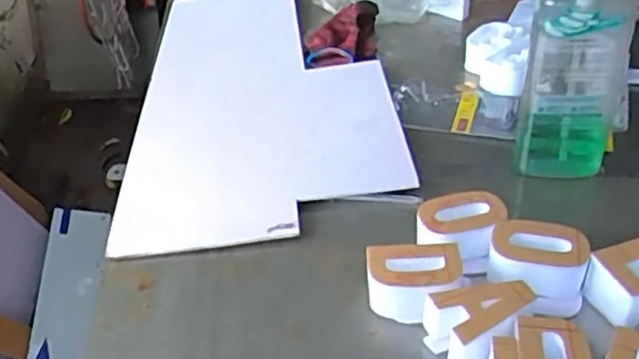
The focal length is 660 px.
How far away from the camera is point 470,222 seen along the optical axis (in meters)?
0.63

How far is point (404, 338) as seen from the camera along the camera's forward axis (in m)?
0.59

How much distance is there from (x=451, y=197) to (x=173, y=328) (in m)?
0.29

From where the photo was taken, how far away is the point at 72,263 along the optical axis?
1.75 metres

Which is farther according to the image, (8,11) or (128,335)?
(8,11)

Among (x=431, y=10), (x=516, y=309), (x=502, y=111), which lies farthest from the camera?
(x=431, y=10)

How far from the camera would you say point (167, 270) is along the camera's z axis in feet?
2.20

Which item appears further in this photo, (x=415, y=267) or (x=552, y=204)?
(x=552, y=204)

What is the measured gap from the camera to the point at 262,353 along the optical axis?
58.2cm

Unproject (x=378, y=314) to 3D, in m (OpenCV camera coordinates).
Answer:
(0.054, 0.123, 0.600)

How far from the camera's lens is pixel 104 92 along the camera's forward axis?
2299mm

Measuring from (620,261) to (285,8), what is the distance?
0.68 metres

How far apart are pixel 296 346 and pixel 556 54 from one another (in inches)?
15.36

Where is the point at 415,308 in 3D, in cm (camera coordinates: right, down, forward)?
(8.4, 11.3, 57.9)

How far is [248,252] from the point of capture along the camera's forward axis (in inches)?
26.39

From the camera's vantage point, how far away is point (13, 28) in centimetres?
223.1

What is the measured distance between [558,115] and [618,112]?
3.01 inches

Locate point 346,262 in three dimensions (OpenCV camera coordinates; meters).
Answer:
(0.027, 0.081, 0.645)

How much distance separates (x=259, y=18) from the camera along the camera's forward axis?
1.08 m

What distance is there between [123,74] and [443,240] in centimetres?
179.4

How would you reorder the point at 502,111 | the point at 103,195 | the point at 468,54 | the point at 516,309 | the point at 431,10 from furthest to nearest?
the point at 103,195 → the point at 431,10 → the point at 468,54 → the point at 502,111 → the point at 516,309

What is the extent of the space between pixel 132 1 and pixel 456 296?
2036 millimetres
